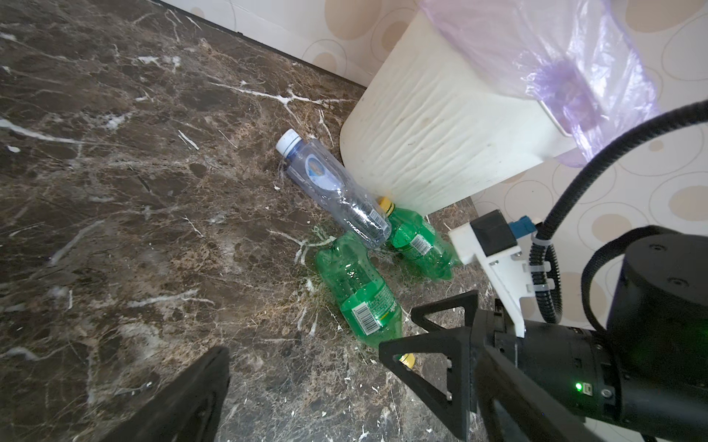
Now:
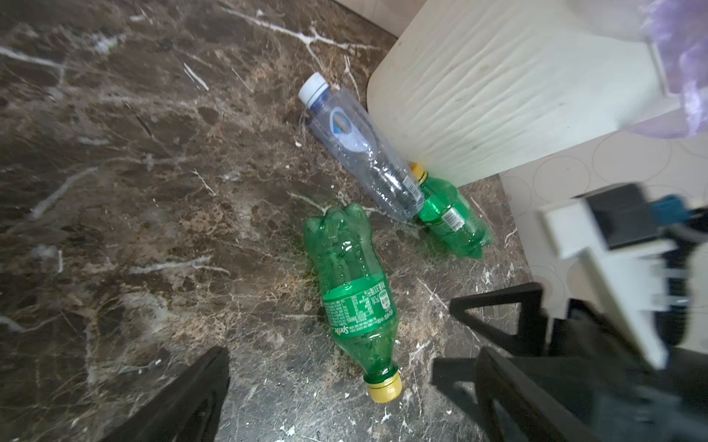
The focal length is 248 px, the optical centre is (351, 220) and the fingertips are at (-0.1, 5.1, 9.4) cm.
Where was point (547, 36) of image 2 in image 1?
[467, 96]
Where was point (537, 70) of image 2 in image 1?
[464, 121]
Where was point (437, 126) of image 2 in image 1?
[396, 165]
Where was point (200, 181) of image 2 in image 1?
[190, 225]
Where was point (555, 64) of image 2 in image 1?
[477, 116]
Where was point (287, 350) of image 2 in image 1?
[266, 372]
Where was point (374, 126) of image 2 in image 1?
[342, 169]
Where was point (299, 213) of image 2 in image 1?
[278, 247]
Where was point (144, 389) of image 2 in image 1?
[136, 409]
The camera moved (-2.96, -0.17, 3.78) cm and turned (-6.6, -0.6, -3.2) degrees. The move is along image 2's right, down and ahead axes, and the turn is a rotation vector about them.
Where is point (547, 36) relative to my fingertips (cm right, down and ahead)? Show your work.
Match in image 1: (467, 96)
Lens distortion: small
With the camera's turn undone = (467, 96) rotated by (6.6, 0.6, 3.2) degrees = (486, 65)
Shift in x = 486 - 547 = -61 px
Pixels from centre = 486 - 351 = 135 px
Depth = (focal length * move right - pixels from centre * move ahead) / shift = (248 * (-2.96) - 135 * 3.78) / (-61) = (-734.08 - 510.3) / (-61) = -1244.38 / (-61) = 20.4 cm
Right of the camera: about 16.3 cm
Down from the camera: about -14.3 cm
From the fingertips = (right, down, depth) - fingertips = (16.3, -14.3, 20.4) - (-0.1, 5.1, 9.4) = (16.4, -19.4, 11.0) cm
Is that point where the fingertips would close? no
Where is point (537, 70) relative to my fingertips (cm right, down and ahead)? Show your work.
Match in image 1: (464, 121)
Lens distortion: small
With the camera's turn undone = (464, 121) rotated by (6.6, 0.6, 3.2) degrees = (480, 93)
Shift in x = 480 - 537 = -57 px
Pixels from centre = 480 - 351 = 129 px
Depth = (focal length * move right - pixels from centre * move ahead) / shift = (248 * (-2.96) - 129 * 3.78) / (-57) = (-734.08 - 487.62) / (-57) = -1221.7 / (-57) = 21.4 cm
Right of the camera: about 16.1 cm
Down from the camera: about -12.1 cm
From the fingertips = (right, down, depth) - fingertips = (16.1, -12.1, 21.4) - (-0.1, 5.1, 9.4) = (16.2, -17.2, 12.0) cm
Is that point where the fingertips would close? no
